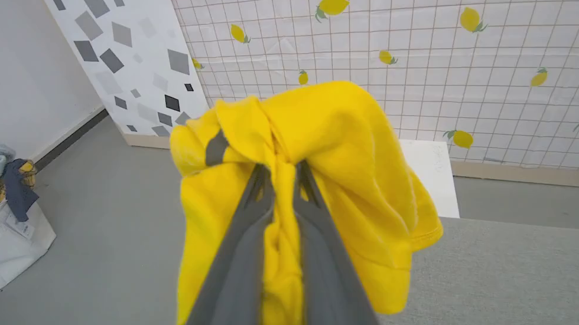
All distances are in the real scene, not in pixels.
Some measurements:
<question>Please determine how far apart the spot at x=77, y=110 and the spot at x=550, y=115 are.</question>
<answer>Roughly 196.0 cm.</answer>
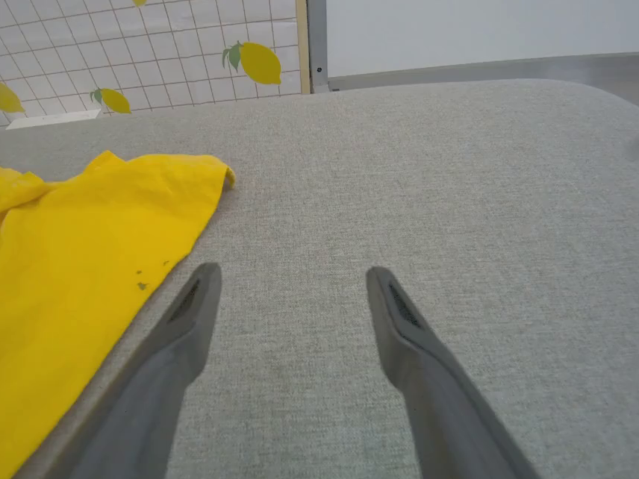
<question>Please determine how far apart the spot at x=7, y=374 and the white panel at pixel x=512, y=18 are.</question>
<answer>Roughly 114.4 cm.</answer>
